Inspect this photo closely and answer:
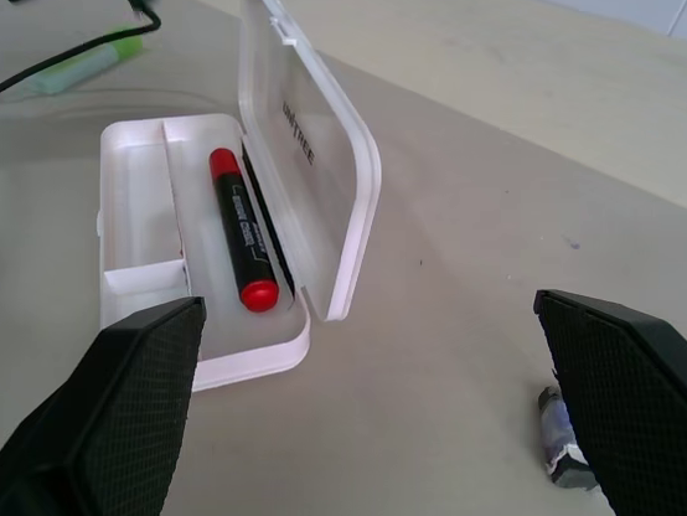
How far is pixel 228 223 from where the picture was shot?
0.25m

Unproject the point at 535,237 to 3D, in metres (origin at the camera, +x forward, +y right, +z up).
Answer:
(0.297, 0.116, 0.012)

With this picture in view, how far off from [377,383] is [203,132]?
0.21 m

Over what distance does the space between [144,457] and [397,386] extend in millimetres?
153

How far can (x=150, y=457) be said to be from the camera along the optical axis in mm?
70

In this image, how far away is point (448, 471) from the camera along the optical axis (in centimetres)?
18.5

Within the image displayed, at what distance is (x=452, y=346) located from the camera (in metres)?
0.23

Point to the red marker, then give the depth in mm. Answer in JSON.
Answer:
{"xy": [242, 230], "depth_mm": 244}

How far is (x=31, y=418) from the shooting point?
60 millimetres

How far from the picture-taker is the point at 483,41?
550 mm

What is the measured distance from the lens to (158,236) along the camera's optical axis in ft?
0.85

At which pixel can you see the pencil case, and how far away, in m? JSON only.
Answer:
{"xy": [303, 156], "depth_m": 0.218}

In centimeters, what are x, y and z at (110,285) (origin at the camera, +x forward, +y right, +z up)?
(22.2, -10.7, -1.3)

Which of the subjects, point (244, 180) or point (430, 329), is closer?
point (430, 329)

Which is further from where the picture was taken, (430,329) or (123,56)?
(123,56)

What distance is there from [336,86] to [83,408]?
14.5cm

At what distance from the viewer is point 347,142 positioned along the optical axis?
15.6cm

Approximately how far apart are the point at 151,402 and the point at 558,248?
0.889ft

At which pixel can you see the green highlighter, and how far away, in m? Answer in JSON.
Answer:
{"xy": [83, 68], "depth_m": 0.389}

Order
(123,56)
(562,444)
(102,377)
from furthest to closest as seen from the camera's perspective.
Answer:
1. (123,56)
2. (562,444)
3. (102,377)
